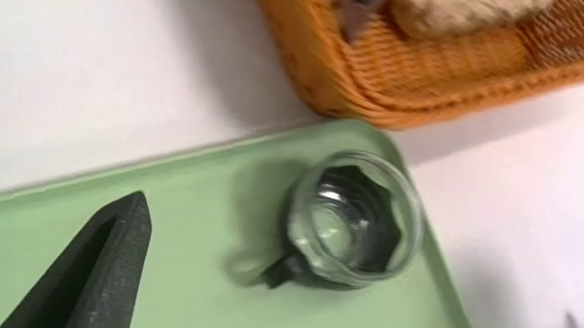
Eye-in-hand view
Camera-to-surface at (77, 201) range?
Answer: 13.3 in
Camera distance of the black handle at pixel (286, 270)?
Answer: 13.1 in
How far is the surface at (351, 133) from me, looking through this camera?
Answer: 16.9 in
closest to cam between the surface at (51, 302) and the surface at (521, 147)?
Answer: The surface at (51, 302)
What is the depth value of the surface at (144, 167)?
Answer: 13.8 in
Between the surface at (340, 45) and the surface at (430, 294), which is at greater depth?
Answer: The surface at (430, 294)
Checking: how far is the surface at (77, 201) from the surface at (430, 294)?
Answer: 9.0 in
